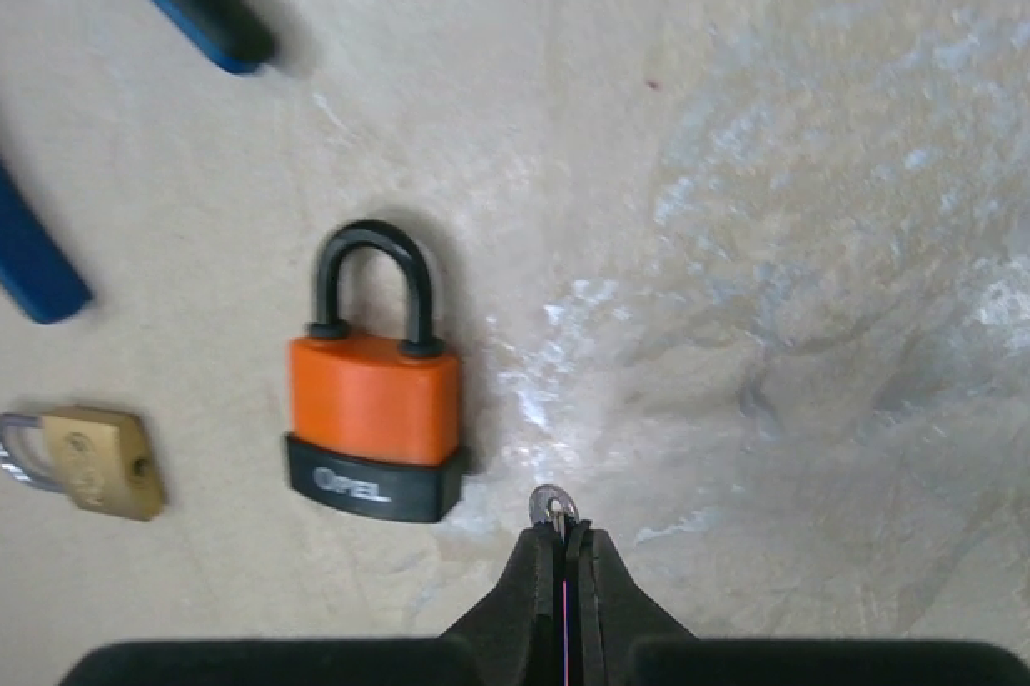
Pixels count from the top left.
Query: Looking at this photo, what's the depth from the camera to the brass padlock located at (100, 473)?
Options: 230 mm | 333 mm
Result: 230 mm
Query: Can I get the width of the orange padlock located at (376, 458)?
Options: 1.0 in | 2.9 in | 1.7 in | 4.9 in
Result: 1.7 in
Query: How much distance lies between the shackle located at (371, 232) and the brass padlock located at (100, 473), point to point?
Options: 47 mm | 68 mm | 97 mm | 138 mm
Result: 138 mm
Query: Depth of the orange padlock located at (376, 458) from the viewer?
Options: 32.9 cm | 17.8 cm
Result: 17.8 cm
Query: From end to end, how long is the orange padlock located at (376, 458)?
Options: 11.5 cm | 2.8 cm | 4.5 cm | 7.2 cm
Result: 7.2 cm
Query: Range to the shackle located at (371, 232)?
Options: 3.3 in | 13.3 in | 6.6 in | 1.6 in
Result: 6.6 in
